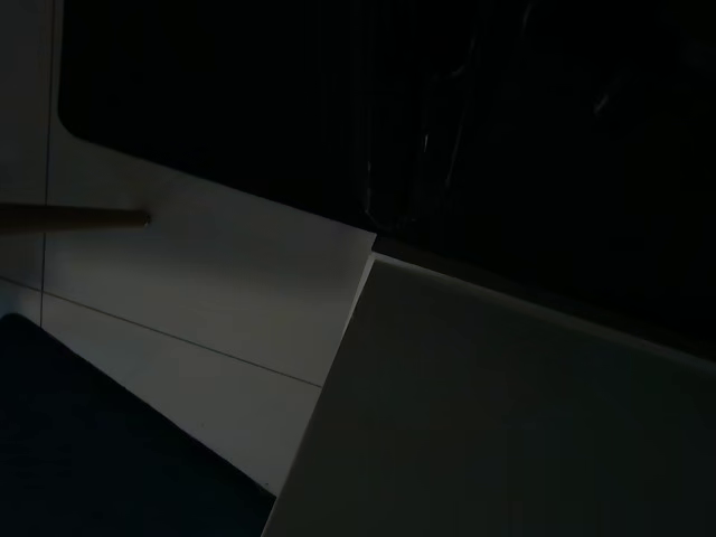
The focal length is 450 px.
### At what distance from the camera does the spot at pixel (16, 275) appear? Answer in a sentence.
Looking through the camera, the spot at pixel (16, 275) is about 0.837 m away.

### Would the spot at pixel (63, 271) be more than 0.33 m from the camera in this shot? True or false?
True.

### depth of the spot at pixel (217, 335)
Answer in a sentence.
The z-distance from the camera to the spot at pixel (217, 335) is 0.808 m.

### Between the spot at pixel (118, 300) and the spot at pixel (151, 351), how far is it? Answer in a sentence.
The straight-line distance between the spot at pixel (151, 351) and the spot at pixel (118, 300) is 0.111 m.

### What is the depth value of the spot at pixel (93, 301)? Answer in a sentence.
The z-distance from the camera to the spot at pixel (93, 301) is 0.828 m.

